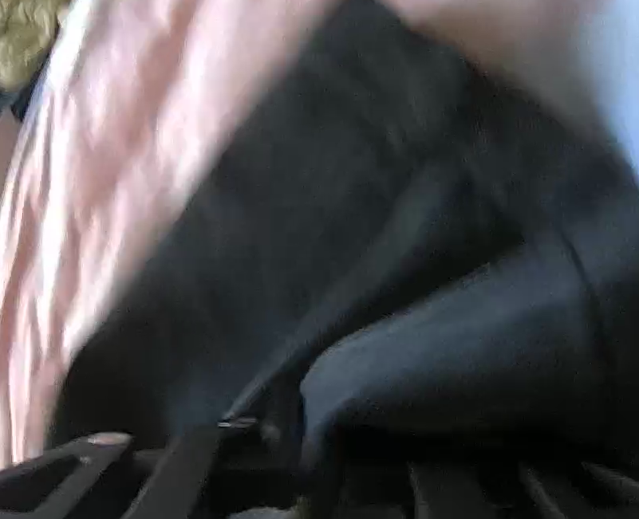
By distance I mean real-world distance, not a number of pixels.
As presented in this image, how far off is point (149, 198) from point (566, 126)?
229 mm

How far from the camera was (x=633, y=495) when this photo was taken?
0.070 meters

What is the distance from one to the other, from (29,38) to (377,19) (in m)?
1.088

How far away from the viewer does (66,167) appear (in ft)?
1.245

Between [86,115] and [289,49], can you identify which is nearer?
[289,49]

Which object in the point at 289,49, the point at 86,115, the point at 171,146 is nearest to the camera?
the point at 289,49

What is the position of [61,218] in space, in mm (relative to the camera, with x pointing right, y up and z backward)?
(-173, 28, -374)

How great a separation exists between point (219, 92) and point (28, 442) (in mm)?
269

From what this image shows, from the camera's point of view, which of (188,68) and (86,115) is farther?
(86,115)

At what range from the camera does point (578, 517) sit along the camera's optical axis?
6.3cm

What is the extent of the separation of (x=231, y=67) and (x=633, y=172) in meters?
0.204

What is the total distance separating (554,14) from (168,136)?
21.3 centimetres

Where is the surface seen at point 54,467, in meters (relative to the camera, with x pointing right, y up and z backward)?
(-0.040, -0.031, -0.079)

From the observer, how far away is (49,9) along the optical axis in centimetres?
102.3

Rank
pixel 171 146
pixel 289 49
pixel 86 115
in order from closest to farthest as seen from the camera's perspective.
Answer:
pixel 289 49, pixel 171 146, pixel 86 115

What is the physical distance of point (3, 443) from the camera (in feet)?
1.271

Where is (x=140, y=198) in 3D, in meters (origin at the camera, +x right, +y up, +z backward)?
(-0.099, 0.034, -0.320)

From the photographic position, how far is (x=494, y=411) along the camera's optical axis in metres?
0.094

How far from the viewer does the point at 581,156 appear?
144 mm

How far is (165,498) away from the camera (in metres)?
0.071

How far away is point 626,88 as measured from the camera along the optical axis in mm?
148

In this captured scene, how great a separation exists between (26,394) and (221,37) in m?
0.269
